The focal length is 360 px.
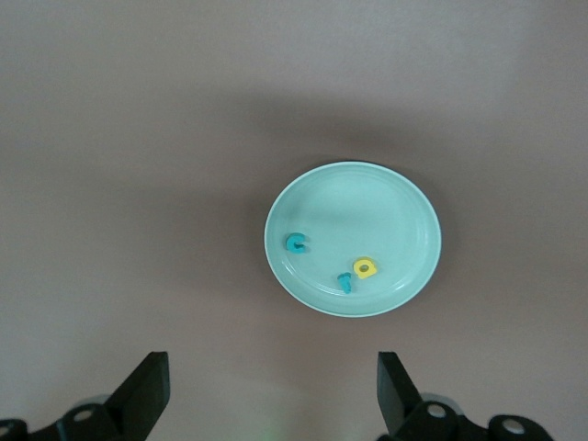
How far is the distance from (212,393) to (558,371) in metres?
0.503

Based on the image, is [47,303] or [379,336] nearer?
[379,336]

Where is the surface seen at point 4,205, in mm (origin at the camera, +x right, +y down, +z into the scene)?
(-399, -26, 481)

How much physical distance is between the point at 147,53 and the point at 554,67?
1.312 ft

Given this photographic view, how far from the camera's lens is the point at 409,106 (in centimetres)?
35.8

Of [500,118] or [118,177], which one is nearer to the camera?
[500,118]

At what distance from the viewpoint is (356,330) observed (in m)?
0.485

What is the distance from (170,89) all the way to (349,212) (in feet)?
0.788

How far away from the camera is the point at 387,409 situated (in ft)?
0.437

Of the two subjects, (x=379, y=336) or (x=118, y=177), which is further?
(x=379, y=336)

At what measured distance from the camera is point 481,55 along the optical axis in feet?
1.086

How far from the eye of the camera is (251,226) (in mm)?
441

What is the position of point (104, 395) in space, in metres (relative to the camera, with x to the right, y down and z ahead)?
(-0.327, 0.290, 0.599)

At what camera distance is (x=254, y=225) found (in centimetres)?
44.0

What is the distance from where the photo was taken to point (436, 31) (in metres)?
0.328

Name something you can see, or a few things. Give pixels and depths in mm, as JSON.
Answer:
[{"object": "green plate", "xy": [404, 197], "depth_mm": 392}]

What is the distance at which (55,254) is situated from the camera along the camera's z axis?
0.504m

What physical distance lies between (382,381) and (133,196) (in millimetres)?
400
